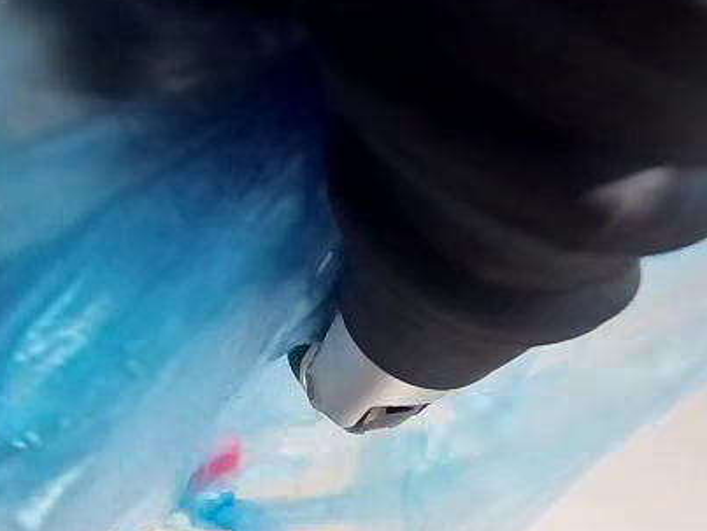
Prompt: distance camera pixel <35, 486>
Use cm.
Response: 11cm

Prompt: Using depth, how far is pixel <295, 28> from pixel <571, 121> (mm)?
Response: 63mm

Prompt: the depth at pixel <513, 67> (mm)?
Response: 72mm

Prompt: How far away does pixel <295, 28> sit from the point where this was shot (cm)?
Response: 11cm

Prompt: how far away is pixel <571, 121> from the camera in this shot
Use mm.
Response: 74mm

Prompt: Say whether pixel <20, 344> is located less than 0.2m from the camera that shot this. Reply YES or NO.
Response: YES

